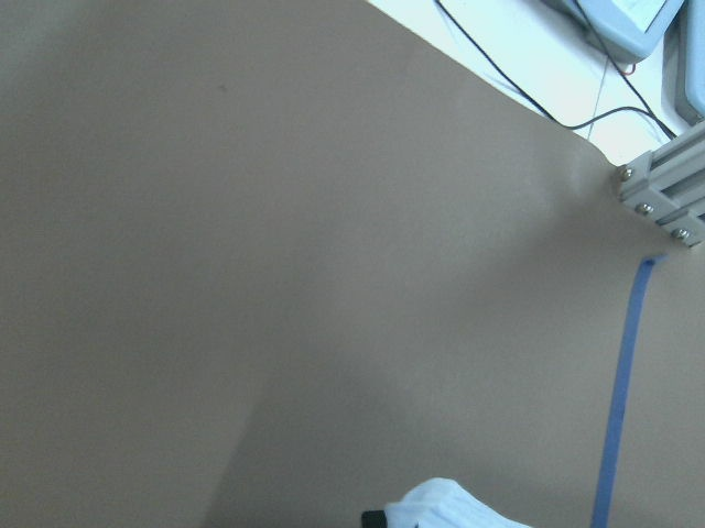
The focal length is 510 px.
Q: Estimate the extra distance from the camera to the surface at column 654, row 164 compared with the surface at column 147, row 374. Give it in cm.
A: Around 11.7 cm
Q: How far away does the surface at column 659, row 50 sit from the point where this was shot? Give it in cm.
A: Around 62.6 cm
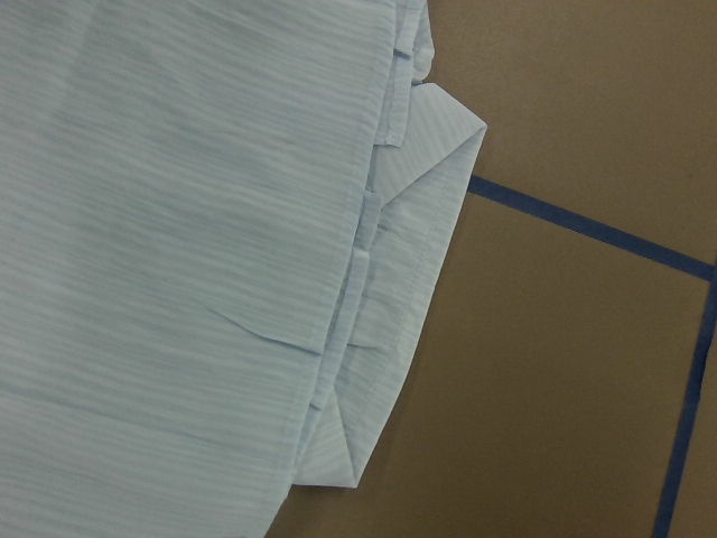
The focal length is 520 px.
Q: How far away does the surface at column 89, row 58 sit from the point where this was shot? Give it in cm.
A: Around 25.4 cm
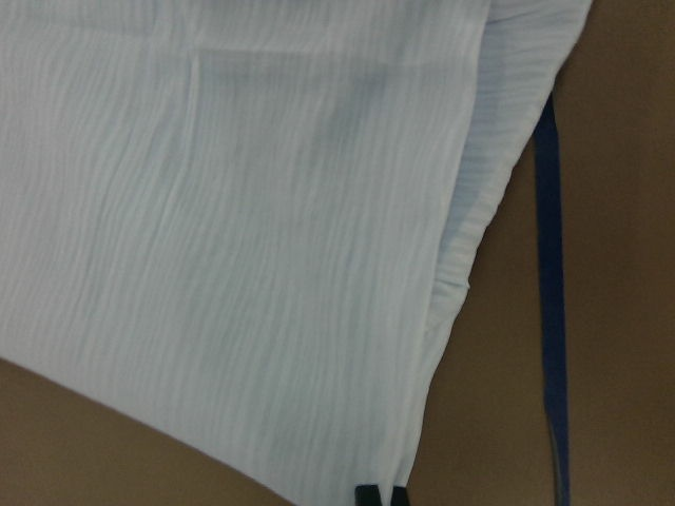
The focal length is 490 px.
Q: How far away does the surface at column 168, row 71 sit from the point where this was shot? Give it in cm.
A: Around 22.9 cm
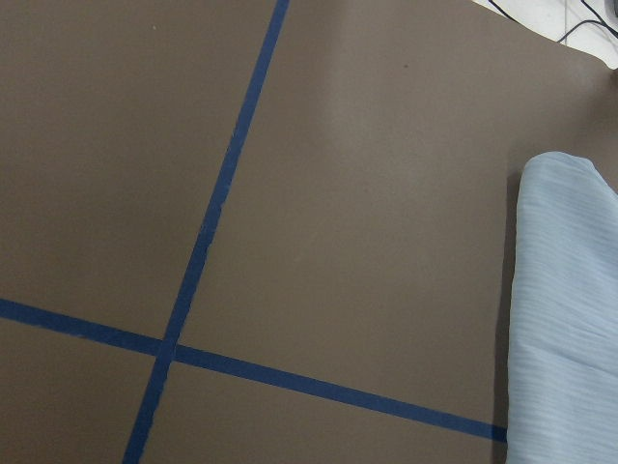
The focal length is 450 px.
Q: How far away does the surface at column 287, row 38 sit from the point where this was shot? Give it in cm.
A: Around 37.1 cm
